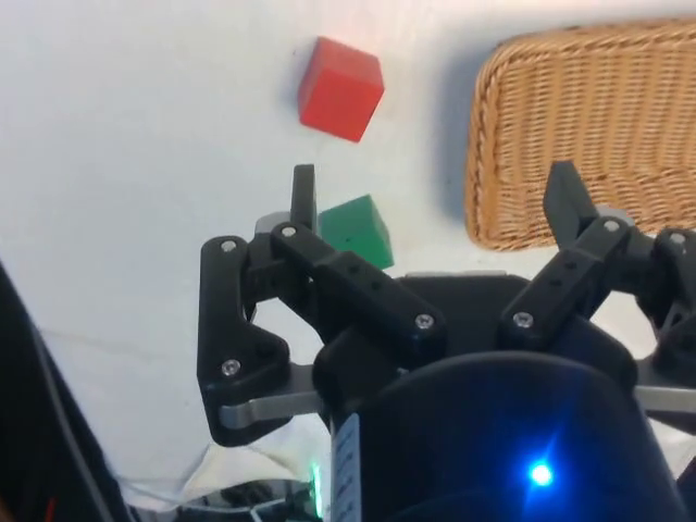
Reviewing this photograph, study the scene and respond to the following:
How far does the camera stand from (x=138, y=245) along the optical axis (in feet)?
2.04

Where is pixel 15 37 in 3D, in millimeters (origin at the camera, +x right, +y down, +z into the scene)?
(-243, -171, 483)

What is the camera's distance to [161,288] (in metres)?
0.66

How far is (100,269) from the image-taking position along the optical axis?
639 mm

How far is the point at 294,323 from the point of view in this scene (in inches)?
27.88

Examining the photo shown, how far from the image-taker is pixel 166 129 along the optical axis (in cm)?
54.2

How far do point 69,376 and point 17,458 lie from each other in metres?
0.20

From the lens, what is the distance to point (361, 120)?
48.9 cm

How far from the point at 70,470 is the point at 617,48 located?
81.1 centimetres

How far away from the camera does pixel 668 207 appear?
60.5 centimetres

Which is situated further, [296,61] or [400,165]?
[400,165]

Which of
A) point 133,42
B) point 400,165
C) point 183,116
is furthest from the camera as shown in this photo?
point 400,165

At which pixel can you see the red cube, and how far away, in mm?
[339,89], 471 mm

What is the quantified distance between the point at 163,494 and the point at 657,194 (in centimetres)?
73.2

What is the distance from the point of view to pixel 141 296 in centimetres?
66.7

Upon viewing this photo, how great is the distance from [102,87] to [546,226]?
1.248ft

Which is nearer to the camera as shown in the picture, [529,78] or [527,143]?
[529,78]

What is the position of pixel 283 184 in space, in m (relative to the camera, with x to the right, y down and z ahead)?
(-0.059, -0.078, 0.585)

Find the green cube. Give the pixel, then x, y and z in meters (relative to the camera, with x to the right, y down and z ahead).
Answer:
(357,232), at (0.006, -0.035, 0.570)
